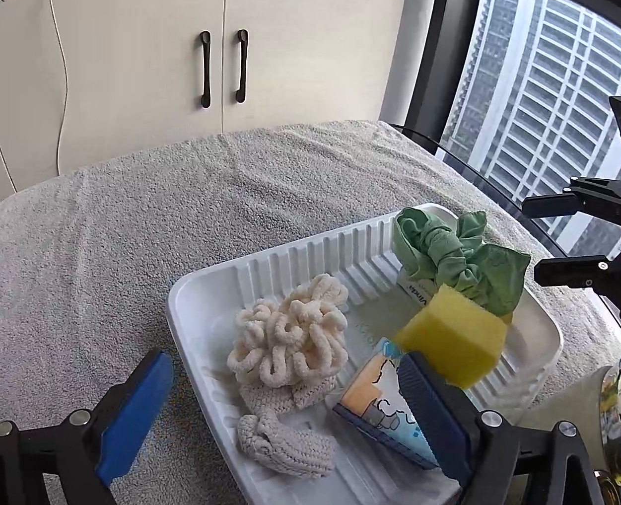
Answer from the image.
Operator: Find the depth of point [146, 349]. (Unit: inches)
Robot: 6.9 inches
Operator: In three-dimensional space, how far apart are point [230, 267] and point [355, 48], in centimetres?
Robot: 54.0 centimetres
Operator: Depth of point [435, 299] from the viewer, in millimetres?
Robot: 160 millimetres
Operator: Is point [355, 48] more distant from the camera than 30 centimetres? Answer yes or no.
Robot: yes
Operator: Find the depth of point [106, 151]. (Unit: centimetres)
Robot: 38.8 centimetres
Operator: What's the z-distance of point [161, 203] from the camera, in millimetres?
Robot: 282 millimetres
